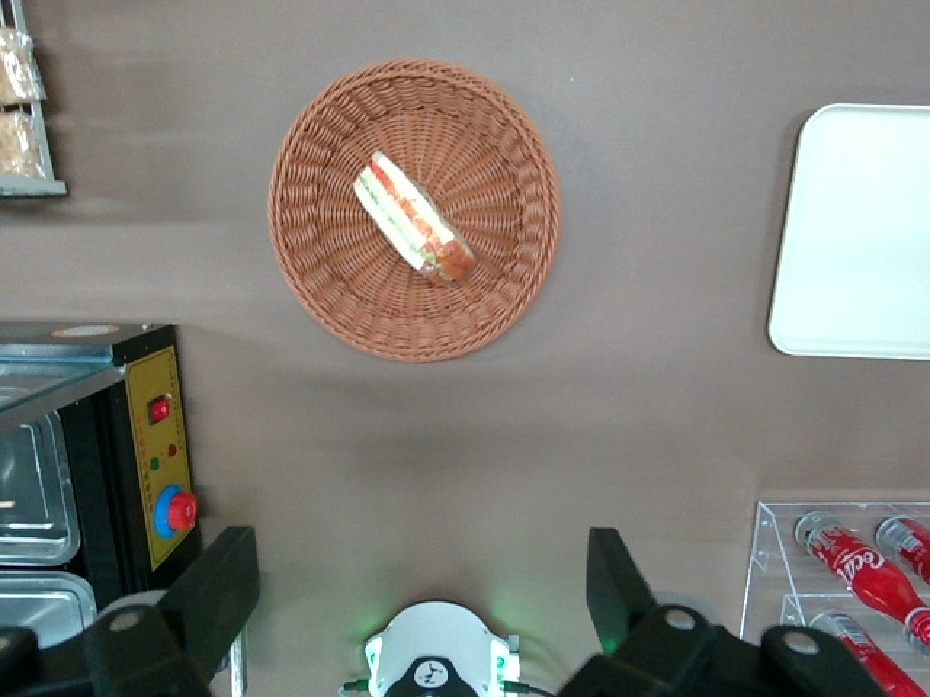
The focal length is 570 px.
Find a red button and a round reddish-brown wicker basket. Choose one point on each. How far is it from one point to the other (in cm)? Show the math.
Red button: at (159, 410), depth ~ 60.4 cm
Round reddish-brown wicker basket: at (320, 278), depth ~ 60.5 cm
Offset in the image plane ~ 22.5 cm
Depth offset = 60.5 - 60.4 = 0.1 cm
Distance = sqrt(offset in the image plane**2 + depth offset**2) = sqrt(22.5**2 + 0.1**2) = 22.5 cm
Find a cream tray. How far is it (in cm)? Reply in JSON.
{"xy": [858, 234], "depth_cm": 60.5}
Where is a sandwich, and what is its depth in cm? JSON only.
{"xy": [411, 218], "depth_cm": 51.5}
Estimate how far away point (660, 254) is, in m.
0.619
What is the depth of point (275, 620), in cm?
74.5
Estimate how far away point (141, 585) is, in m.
0.588
